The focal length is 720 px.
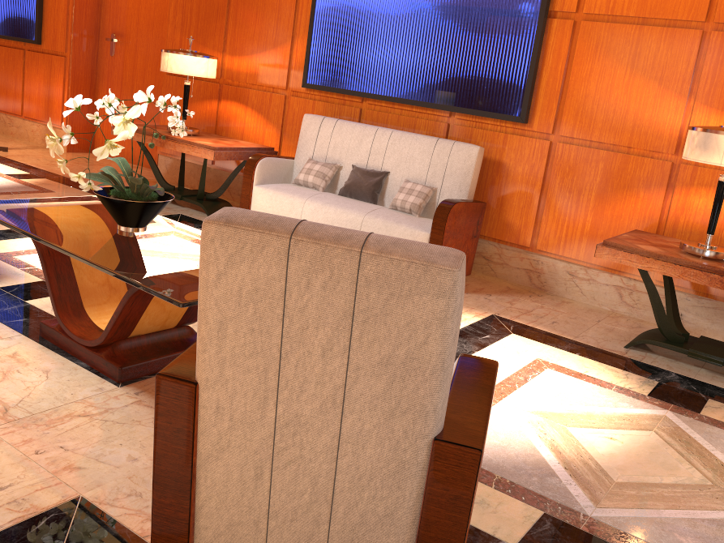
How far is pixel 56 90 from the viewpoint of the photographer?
26.1 ft

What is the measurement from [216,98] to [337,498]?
5.54m

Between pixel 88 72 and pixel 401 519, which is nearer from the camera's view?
pixel 401 519

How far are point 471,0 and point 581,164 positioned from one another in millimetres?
1398

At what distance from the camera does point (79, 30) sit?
7768 millimetres

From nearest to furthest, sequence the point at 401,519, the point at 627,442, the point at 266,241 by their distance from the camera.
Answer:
1. the point at 266,241
2. the point at 401,519
3. the point at 627,442

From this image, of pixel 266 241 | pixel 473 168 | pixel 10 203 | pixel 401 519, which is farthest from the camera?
pixel 473 168

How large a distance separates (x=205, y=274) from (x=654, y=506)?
1820 mm

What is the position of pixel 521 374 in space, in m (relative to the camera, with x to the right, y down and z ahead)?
(0.77, 0.50, 3.47)

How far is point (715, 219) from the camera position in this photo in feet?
12.4

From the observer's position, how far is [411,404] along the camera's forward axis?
4.83ft

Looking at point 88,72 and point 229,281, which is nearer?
point 229,281

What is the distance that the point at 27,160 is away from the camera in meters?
7.20

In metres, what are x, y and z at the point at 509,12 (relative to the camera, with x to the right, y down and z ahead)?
(1.01, -1.77, 4.82)

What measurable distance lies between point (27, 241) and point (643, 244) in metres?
3.67

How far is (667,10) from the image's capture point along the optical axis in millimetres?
4305

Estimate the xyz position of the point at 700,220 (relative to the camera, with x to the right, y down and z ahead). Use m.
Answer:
(2.08, -0.32, 4.38)

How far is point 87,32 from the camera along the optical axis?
786cm

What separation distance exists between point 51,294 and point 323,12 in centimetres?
358

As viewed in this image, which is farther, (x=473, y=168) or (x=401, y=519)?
(x=473, y=168)

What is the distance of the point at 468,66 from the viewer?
5.05 metres

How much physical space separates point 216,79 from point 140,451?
4.86m

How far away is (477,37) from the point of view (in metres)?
4.98
